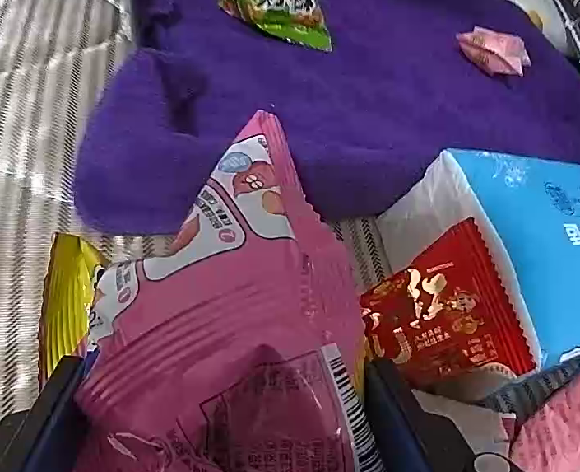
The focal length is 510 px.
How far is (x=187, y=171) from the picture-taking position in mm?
164

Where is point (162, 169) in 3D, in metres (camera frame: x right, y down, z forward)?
(-0.041, -0.022, 0.161)

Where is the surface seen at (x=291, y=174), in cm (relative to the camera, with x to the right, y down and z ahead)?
(0.0, -1.4, 11.6)

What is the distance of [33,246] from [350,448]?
0.427ft

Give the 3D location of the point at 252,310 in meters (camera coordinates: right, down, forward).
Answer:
(-0.007, 0.013, 0.089)

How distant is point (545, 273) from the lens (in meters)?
0.158

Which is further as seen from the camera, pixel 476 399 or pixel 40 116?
pixel 40 116

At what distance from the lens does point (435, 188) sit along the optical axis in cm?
18.6

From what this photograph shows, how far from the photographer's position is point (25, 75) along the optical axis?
0.202 metres

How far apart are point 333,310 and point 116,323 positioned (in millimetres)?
43

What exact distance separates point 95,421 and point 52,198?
111mm

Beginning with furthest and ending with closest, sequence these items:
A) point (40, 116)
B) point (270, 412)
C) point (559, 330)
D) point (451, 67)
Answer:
1. point (451, 67)
2. point (40, 116)
3. point (559, 330)
4. point (270, 412)

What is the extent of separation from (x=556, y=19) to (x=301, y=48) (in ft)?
1.081

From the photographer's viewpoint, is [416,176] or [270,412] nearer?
[270,412]

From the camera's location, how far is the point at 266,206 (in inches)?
4.14

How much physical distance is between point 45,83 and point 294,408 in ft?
0.627

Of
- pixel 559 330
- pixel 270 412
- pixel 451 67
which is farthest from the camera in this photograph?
pixel 451 67

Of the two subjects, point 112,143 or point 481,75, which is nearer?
point 112,143

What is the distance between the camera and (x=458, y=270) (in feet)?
0.526

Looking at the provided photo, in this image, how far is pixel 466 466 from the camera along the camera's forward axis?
0.241 feet

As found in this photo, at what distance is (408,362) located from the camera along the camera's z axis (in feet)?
0.528

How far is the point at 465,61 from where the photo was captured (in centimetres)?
33.6

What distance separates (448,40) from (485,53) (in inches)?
1.27
